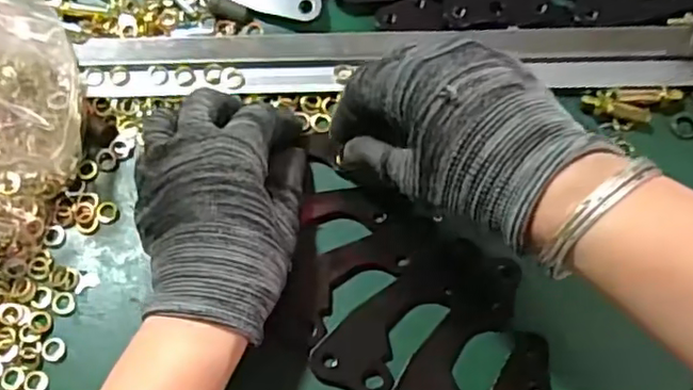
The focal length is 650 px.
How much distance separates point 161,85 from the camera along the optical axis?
1.259 ft

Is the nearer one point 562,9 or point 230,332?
point 230,332

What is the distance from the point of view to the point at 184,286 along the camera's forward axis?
0.28 meters

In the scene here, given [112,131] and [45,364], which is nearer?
[45,364]

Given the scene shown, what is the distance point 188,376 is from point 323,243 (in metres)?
0.12

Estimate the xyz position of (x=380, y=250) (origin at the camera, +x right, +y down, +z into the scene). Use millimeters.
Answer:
(16, 32, 362)

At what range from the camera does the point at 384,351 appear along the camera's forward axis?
0.34 metres

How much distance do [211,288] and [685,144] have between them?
292 millimetres

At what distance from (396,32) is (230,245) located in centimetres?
19.0

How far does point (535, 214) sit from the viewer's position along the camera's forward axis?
26.8cm

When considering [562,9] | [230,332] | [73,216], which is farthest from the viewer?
[562,9]

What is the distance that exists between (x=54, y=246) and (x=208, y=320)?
125mm

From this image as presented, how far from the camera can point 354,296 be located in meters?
0.35

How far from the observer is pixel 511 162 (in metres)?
0.27

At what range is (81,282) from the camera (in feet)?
1.10

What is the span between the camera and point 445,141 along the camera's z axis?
28.2 centimetres

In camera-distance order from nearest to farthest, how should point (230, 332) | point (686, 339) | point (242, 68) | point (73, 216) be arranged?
point (686, 339)
point (230, 332)
point (73, 216)
point (242, 68)

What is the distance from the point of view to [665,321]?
0.25 m

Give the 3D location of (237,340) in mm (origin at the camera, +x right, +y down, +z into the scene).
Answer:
(-50, 66, 282)

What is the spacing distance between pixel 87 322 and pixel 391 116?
19.1 cm

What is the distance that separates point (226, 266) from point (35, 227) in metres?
0.13

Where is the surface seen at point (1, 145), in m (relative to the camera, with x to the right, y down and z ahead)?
(-0.187, -0.027, 0.333)

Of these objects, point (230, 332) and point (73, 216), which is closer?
point (230, 332)
